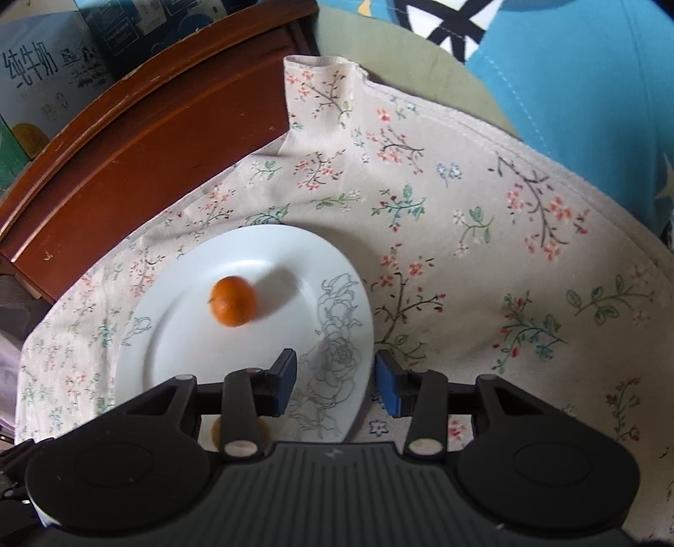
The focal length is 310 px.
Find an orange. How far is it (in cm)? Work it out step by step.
Pixel: (232, 302)
Endpoints: (224, 277), (241, 325)
Size in pixels = sqrt((241 - 224)**2 + (325 - 277)**2) = 51 px
Physical size ~ 3.2 cm
Depth = focal length * physical size / size in pixels = 310 * 3.2 / 51 = 19.5 cm
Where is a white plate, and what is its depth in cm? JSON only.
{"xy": [312, 298], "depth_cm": 19.6}
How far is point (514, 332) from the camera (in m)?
0.15
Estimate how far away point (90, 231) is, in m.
0.28
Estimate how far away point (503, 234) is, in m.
0.15
